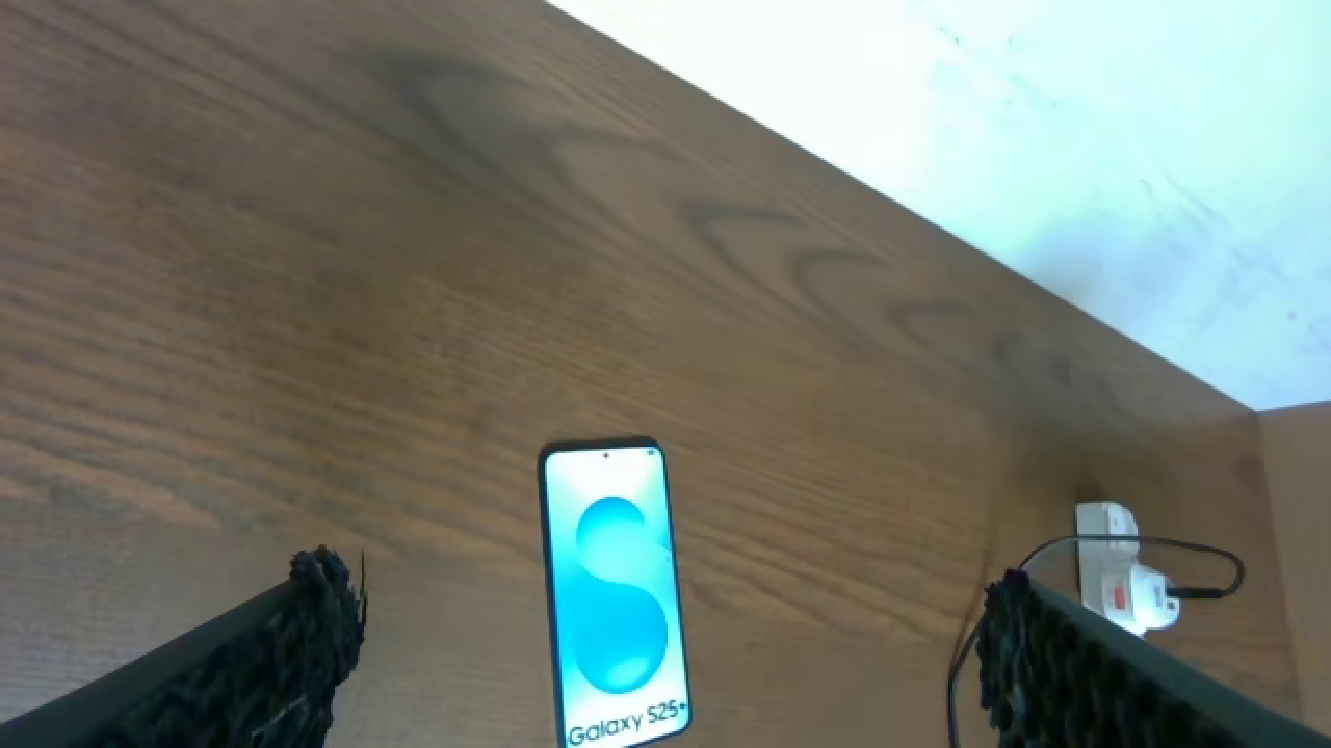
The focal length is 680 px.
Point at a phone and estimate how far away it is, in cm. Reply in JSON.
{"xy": [612, 572], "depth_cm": 36.5}
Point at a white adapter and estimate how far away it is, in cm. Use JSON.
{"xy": [1126, 589], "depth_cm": 55.4}
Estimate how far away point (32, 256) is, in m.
0.273
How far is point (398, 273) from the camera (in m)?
0.349
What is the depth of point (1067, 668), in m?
0.079
